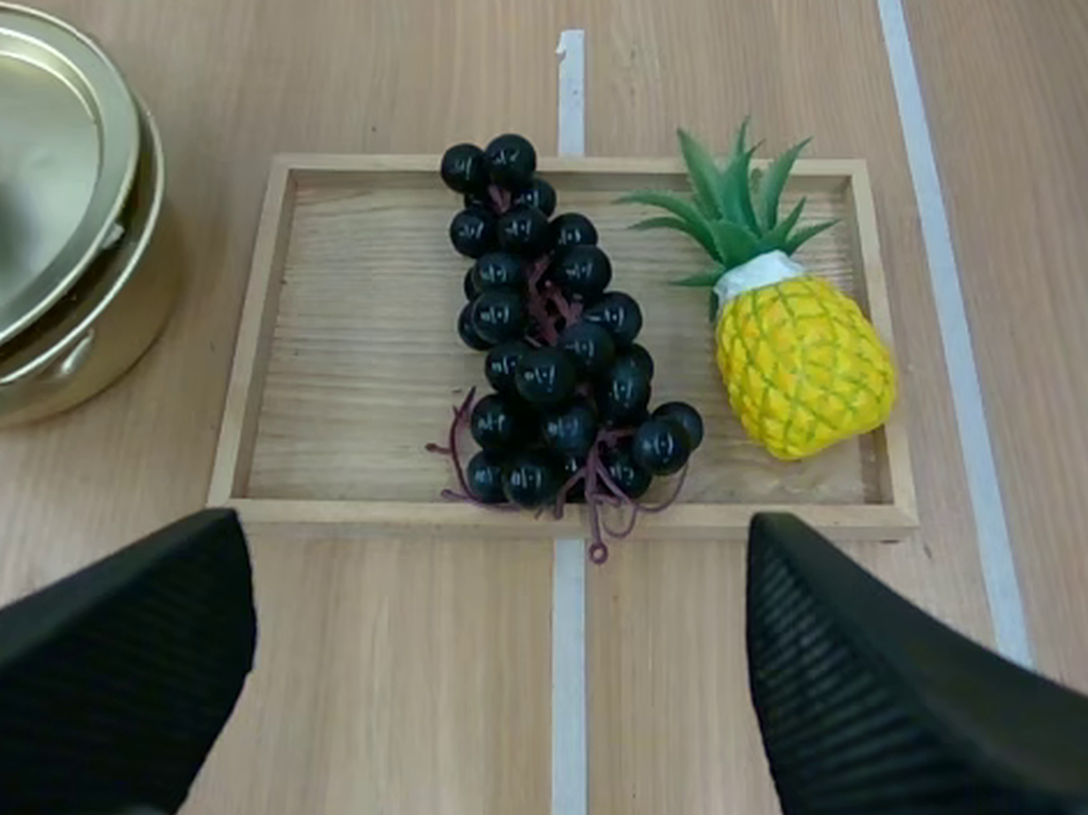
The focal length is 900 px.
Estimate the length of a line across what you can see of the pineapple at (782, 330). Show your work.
Real span ≈ 12.1 cm
Edges: (708, 152), (830, 444)
Apparent span = √((830 - 708)² + (444 - 152)²) = 316 px
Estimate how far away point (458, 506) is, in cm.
33.1
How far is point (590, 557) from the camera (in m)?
0.316
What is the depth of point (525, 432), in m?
0.321
